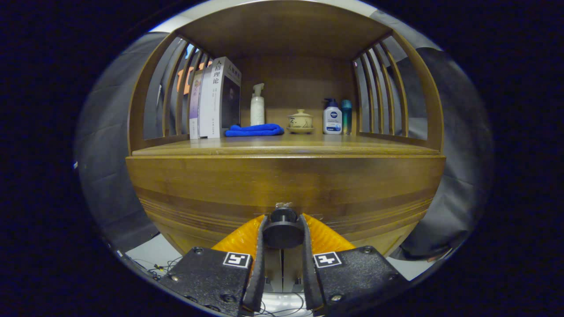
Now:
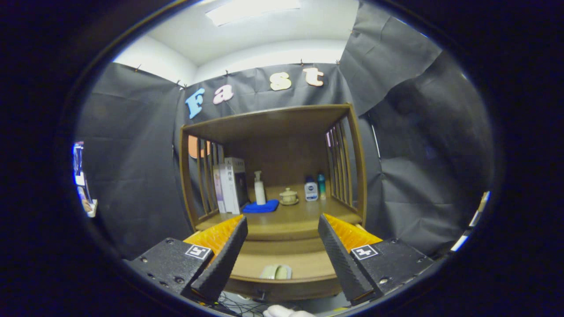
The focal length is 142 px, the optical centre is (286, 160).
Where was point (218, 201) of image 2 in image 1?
[190, 120]
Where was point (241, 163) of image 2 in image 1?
[236, 73]
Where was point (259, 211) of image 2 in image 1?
[253, 133]
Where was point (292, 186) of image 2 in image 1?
[306, 109]
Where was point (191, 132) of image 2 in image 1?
[186, 31]
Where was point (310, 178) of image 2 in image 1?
[333, 102]
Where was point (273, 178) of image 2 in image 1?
[279, 97]
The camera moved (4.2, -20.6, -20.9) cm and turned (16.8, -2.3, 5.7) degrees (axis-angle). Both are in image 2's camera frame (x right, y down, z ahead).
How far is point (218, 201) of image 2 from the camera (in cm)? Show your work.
Match in image 1: (190, 120)
Lens distortion: too large to triangulate
Depth by eye: about 54.1 cm
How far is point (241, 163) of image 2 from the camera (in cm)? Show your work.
Match in image 1: (236, 73)
Lens distortion: too large to triangulate
Depth by eye: about 65.2 cm
